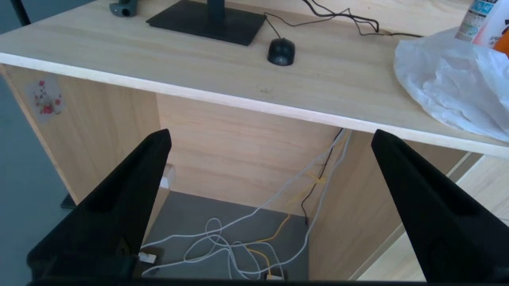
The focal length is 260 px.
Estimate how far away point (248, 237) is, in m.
1.198
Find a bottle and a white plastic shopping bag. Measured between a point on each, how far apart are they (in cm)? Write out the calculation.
Bottle: at (485, 25), depth ≈ 40.6 cm
White plastic shopping bag: at (451, 71), depth ≈ 39.0 cm
Offset across the image ≈ 9.8 cm
Depth offset = 40.6 - 39.0 = 1.6 cm
Distance = √(offset across the image² + depth offset²) = √(9.8² + 1.6²) = 9.9 cm
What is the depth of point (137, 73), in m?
0.379
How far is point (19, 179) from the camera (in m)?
1.187
